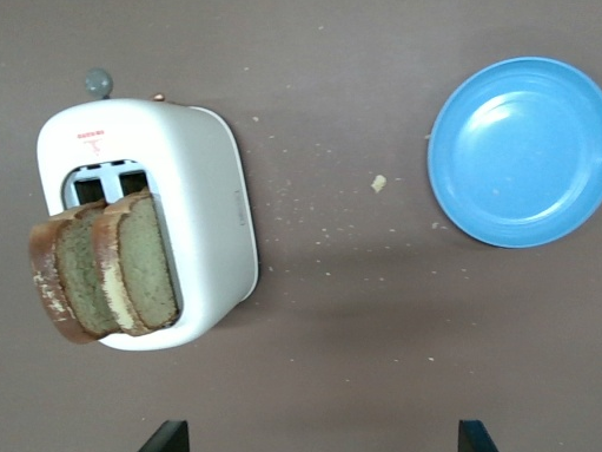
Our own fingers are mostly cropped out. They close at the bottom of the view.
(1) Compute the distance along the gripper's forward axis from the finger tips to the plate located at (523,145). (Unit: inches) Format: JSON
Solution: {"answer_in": 13.7}
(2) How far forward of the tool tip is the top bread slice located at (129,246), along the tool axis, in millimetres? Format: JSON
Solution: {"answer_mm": 180}
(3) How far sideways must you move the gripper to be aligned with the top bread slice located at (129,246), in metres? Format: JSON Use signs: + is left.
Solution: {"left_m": 0.158}
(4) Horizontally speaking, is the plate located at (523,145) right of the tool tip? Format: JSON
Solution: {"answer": true}
